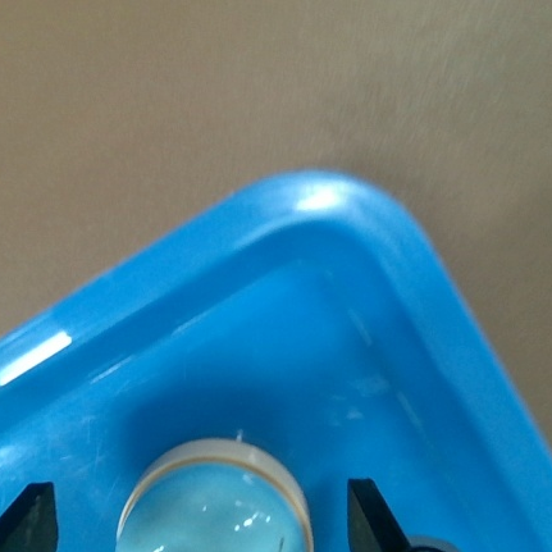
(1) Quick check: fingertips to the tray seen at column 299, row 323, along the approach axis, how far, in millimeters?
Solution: 8
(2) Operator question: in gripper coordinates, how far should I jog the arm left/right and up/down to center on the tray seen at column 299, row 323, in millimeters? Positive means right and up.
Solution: [32, 54]
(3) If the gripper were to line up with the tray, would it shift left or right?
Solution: right
